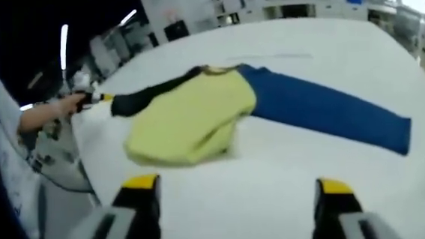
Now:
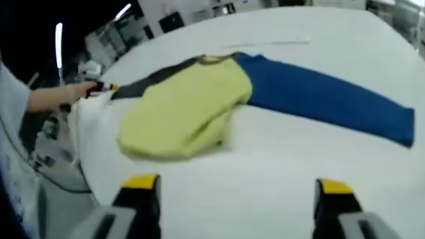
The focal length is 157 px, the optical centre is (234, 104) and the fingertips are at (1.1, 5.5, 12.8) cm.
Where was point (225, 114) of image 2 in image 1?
[230, 124]
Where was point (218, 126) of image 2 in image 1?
[223, 136]
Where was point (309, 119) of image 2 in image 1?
[310, 130]
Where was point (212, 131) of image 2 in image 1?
[217, 139]
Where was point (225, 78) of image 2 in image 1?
[230, 89]
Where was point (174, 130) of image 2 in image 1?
[180, 138]
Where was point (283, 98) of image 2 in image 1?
[286, 110]
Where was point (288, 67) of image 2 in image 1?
[290, 79]
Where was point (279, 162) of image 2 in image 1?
[281, 170]
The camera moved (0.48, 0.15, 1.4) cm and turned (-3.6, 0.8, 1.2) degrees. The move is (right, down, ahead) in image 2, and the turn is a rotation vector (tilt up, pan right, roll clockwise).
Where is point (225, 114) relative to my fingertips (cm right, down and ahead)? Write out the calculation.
In image 1: (230, 124)
Lens distortion: small
Corrected for the turn = (230, 124) rotated by (3.6, -0.8, -1.2) degrees = (228, 114)
Shift in x = 228 - 225 = 3 px, too small to triangulate
Depth by eye ≈ 26.3 cm
Right of the camera = (x - centre x) × depth / focal length = (225 - 234) × 26.3 / 157 = -1.5 cm
Down from the camera = (y - centre y) × depth / focal length = (114 - 104) × 26.3 / 157 = 1.7 cm
Offset = (right, down, depth) - fingertips = (-1.5, 1.7, 26.3) - (1.1, 5.5, 12.8) = (-2.6, -3.8, 13.5) cm
Between the fingers? no
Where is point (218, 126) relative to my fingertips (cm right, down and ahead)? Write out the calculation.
In image 1: (223, 136)
Lens distortion: small
Corrected for the turn = (223, 136) rotated by (3.6, -0.8, -1.2) degrees = (221, 126)
Shift in x = 221 - 218 = 3 px, too small to triangulate
Depth by eye ≈ 24.2 cm
Right of the camera = (x - centre x) × depth / focal length = (218 - 234) × 24.2 / 157 = -2.5 cm
Down from the camera = (y - centre y) × depth / focal length = (126 - 104) × 24.2 / 157 = 3.4 cm
Offset = (right, down, depth) - fingertips = (-2.5, 3.4, 24.2) - (1.1, 5.5, 12.8) = (-3.6, -2.1, 11.4) cm
Between the fingers? no
